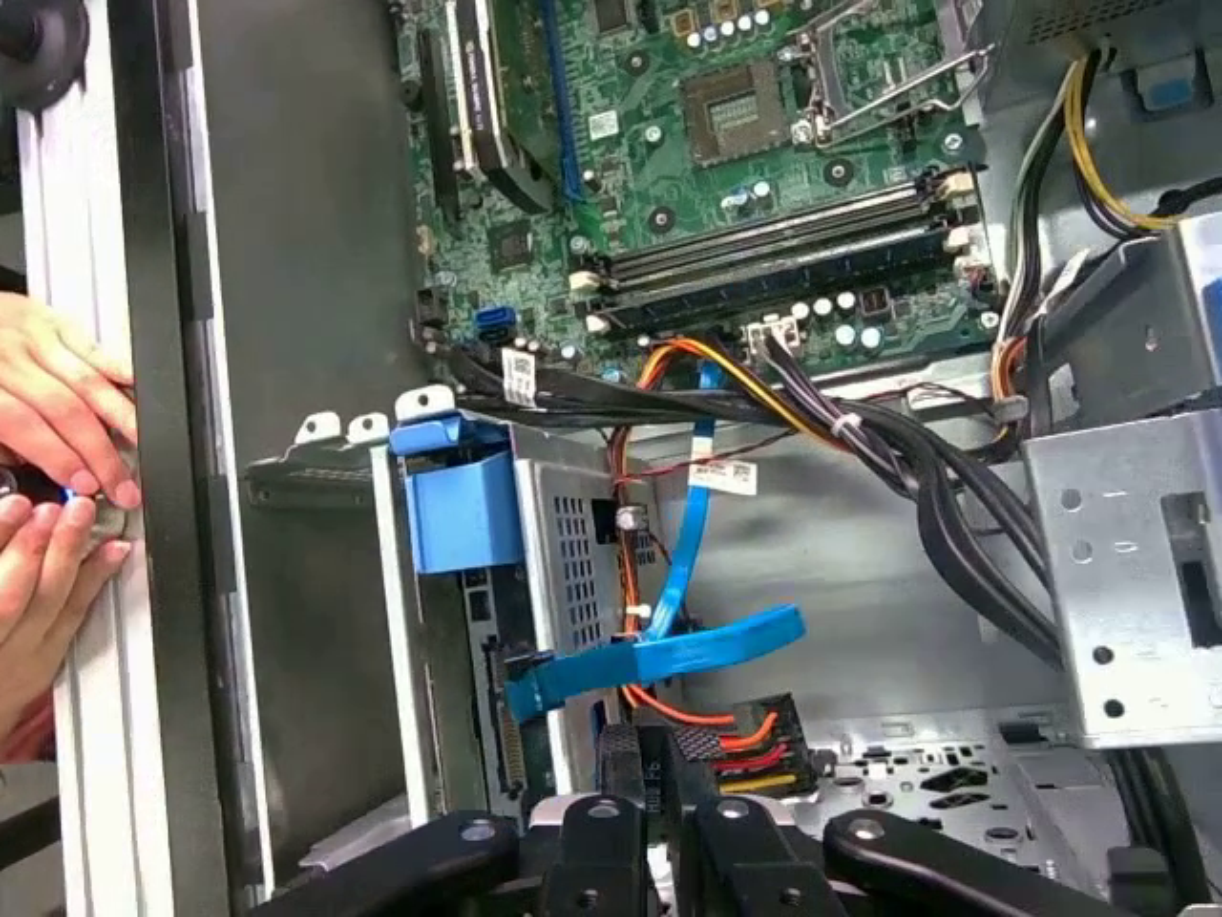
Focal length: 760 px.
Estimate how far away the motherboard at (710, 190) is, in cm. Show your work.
True size ≈ 25.2 cm
Edges: (413, 190), (974, 190)
Apparent size = 974 - 413 = 561 px
Distance from the camera = focal length × true size / apparent size = 760 × 25.2 / 561 = 34.1 cm
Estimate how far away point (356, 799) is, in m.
0.252
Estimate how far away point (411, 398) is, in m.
0.201
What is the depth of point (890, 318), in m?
0.299
